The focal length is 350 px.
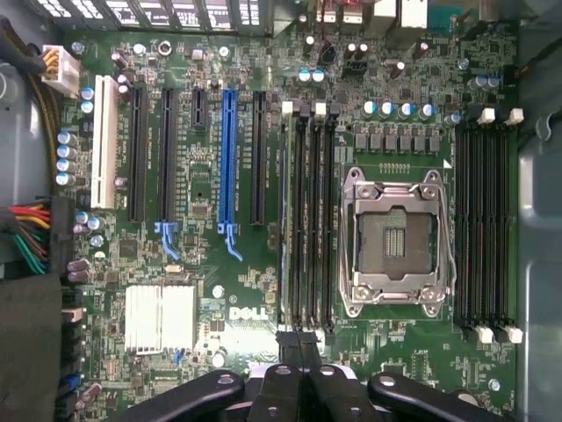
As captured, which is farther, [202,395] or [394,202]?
[394,202]

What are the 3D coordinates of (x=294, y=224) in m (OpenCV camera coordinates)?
(0.010, 0.007, 0.239)

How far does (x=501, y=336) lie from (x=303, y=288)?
137 mm

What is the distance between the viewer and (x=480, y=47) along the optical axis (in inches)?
9.86

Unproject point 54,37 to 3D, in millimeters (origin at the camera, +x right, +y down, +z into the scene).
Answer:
(-154, -121, 233)

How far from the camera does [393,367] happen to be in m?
0.24

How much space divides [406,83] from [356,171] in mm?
74

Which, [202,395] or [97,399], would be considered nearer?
[202,395]

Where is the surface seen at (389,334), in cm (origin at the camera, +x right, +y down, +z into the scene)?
(7.7, 8.4, 24.1)

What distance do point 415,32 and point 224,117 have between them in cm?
13.8

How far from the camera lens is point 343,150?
0.24 m

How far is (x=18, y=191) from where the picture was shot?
20.7 cm

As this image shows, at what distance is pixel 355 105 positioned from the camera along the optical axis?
0.24 metres

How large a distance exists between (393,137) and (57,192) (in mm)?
234

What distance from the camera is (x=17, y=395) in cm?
17.4

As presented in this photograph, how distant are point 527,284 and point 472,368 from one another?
7.1 centimetres

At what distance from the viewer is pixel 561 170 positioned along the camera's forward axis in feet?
0.72

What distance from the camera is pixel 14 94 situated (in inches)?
7.84

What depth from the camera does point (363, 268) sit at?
23.9 cm

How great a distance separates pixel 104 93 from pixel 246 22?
104 mm

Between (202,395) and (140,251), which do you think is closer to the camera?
(202,395)
